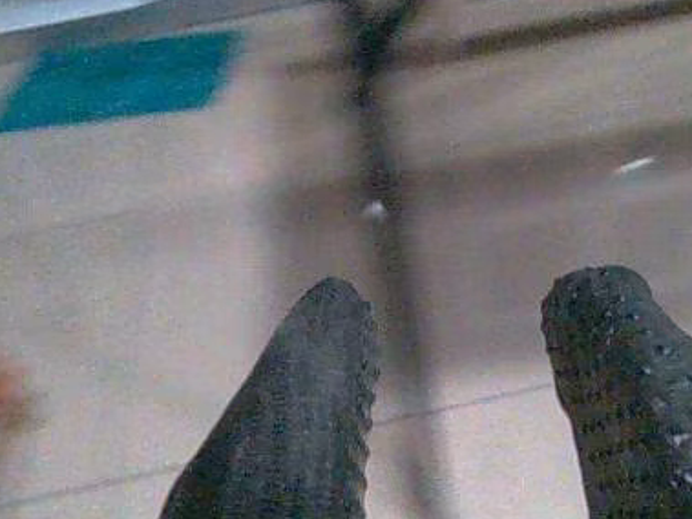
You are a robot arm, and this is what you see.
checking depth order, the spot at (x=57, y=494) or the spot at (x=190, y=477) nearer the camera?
the spot at (x=190, y=477)
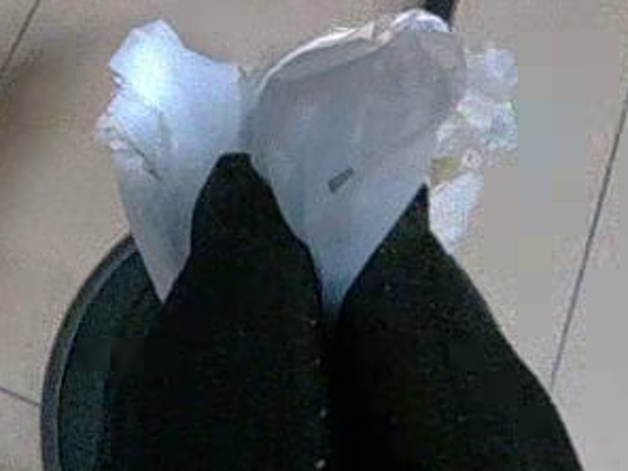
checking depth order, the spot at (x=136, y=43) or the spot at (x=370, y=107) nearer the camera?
the spot at (x=370, y=107)
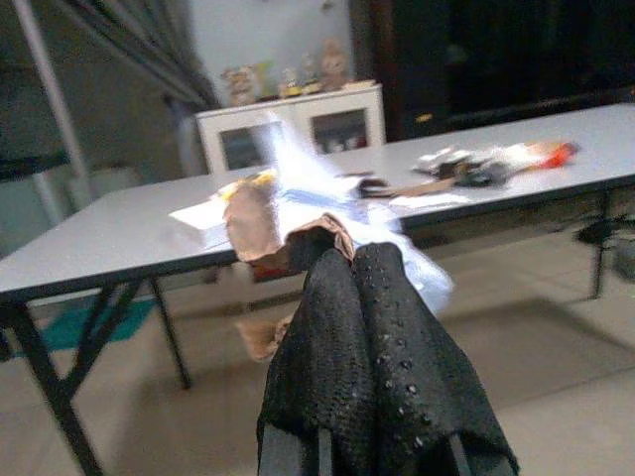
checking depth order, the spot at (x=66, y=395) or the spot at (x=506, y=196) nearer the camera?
the spot at (x=506, y=196)
